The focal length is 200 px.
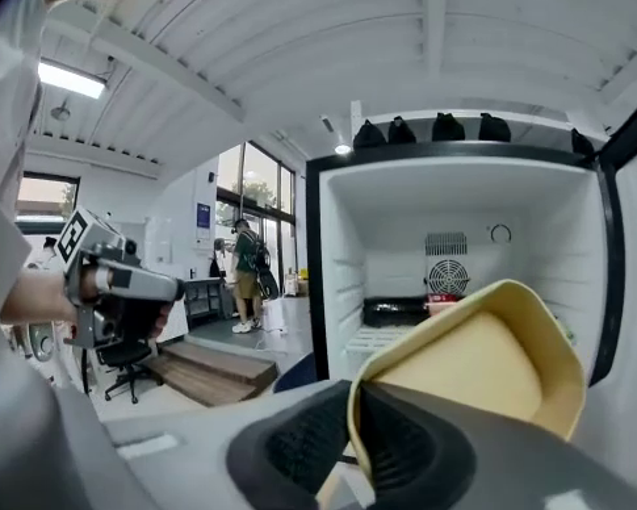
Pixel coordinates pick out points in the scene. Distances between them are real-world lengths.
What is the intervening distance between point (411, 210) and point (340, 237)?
0.585 feet

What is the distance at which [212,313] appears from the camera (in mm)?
3356

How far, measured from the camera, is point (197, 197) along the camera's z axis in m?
3.453

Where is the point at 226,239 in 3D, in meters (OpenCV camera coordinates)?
(-1.914, -0.337, 4.102)

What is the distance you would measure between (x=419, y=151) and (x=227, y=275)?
4.052 m

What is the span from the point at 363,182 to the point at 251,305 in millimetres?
2904

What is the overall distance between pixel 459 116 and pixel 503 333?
3.606ft

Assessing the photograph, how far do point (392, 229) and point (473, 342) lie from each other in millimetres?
321

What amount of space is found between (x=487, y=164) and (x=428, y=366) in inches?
9.19

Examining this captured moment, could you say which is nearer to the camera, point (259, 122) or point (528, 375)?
point (528, 375)

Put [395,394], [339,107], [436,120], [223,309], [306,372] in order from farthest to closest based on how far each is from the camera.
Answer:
[223,309], [339,107], [436,120], [306,372], [395,394]

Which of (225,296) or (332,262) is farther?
(225,296)

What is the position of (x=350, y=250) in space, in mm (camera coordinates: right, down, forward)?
(50, -8, 314)

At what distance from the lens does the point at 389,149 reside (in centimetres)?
21.8

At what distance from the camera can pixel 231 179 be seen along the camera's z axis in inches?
172.91

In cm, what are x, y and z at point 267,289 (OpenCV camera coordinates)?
(-70.8, 46.4, 270.2)

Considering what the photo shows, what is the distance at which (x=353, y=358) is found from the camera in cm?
25.6

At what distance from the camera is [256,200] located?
5088 millimetres

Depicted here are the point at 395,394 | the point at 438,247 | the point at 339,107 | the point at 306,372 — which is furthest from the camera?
the point at 339,107

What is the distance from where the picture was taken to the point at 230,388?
61.74 inches

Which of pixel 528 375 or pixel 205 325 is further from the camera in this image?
pixel 205 325

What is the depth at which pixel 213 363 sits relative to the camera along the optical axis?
189.5cm

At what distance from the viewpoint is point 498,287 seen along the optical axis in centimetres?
10.6
